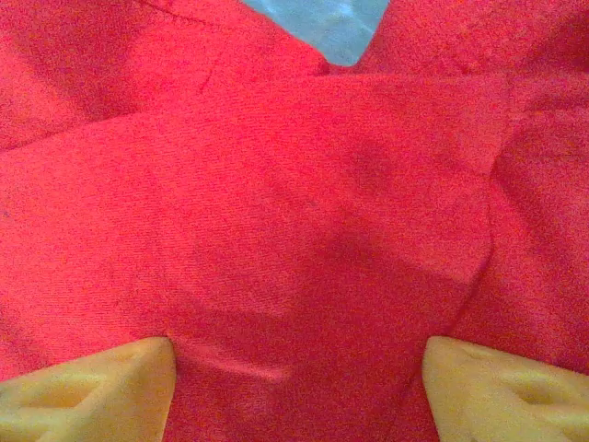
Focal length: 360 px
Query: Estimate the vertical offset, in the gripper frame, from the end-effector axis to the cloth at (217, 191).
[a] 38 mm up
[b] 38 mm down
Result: a
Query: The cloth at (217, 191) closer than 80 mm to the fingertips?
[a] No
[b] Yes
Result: b
